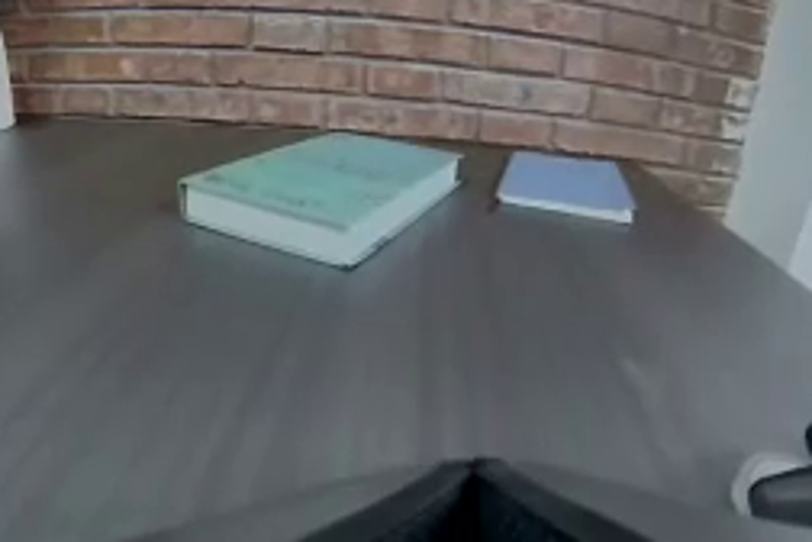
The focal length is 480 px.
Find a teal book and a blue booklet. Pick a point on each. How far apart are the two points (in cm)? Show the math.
Teal book: at (323, 188), depth ≈ 39.0 cm
Blue booklet: at (565, 182), depth ≈ 57.2 cm
Gap in the image plane ≈ 23.7 cm
Depth gap = 57.2 - 39.0 = 18.2 cm
Straight-line distance = sqrt(gap in the image plane^2 + depth gap^2) = sqrt(23.7^2 + 18.2^2) = 29.9 cm
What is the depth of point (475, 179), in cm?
57.7
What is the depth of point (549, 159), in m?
0.663
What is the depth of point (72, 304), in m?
0.249
